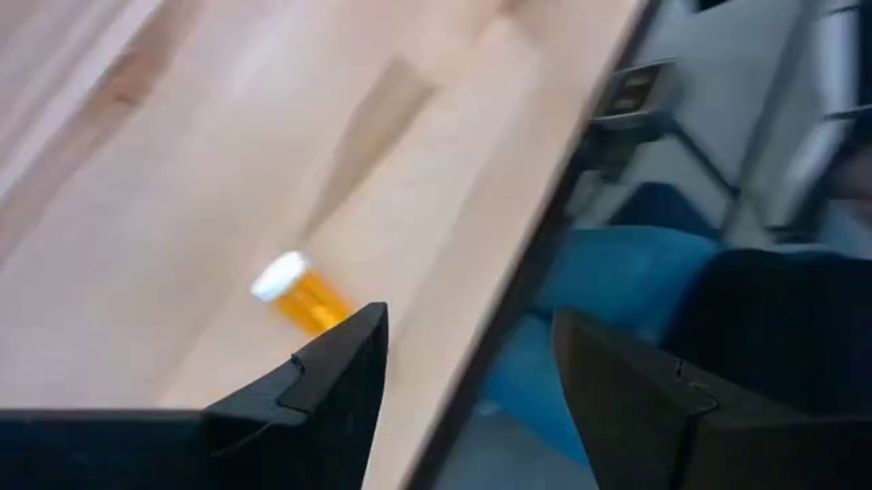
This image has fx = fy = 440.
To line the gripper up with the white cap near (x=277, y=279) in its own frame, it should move 9.0 cm left and 3.4 cm down.
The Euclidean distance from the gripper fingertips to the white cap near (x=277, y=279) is 14.1 cm.
